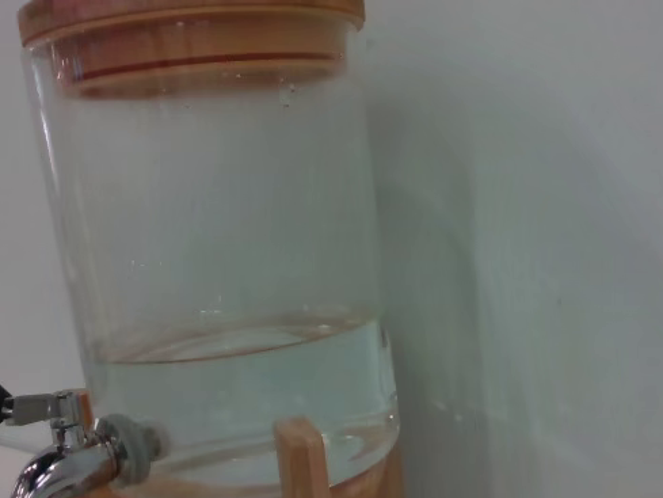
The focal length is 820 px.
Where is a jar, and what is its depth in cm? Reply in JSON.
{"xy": [202, 129], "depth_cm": 33.3}
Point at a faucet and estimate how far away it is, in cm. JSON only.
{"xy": [84, 460], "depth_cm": 35.0}
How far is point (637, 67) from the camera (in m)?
0.386
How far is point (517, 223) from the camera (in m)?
0.442
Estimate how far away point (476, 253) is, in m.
0.461
